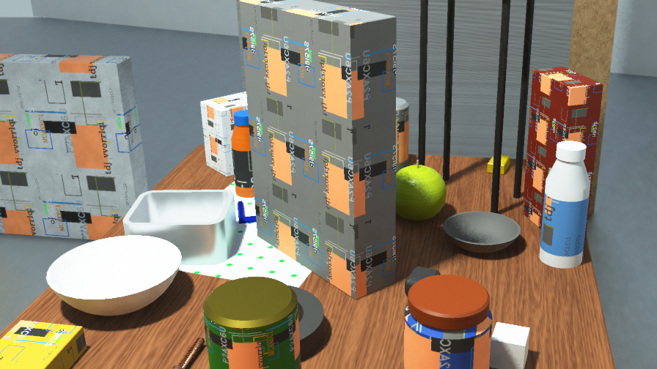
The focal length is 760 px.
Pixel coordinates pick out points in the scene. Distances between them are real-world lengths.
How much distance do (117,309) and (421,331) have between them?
12.54 inches

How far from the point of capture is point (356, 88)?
0.713 m

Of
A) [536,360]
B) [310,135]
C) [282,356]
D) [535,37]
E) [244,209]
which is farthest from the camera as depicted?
[535,37]

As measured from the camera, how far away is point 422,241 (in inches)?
36.09

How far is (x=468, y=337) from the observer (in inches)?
23.58

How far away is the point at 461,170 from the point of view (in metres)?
1.118

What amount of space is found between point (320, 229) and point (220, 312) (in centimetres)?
25.3

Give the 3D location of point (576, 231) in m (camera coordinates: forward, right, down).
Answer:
(0.829, 0.270, 0.051)

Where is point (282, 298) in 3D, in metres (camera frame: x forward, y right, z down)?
(0.597, -0.036, 0.089)

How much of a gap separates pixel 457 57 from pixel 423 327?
0.873 meters

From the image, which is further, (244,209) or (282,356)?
(244,209)

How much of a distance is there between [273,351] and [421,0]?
522mm

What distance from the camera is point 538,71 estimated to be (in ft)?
2.938

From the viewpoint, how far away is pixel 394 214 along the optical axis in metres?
0.794

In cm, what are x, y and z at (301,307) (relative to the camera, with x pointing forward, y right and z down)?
(74.9, -2.7, 12.1)

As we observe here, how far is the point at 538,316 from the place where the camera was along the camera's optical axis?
75.9cm

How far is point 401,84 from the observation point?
4.706ft

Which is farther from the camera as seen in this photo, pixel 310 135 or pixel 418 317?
pixel 310 135

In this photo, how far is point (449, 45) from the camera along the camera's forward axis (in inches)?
39.68

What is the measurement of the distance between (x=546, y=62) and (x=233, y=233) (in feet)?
2.371

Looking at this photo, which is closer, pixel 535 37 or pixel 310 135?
pixel 310 135

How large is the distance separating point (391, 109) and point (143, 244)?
0.324m

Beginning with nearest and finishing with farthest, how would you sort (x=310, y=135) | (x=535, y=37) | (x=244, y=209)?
(x=310, y=135), (x=244, y=209), (x=535, y=37)
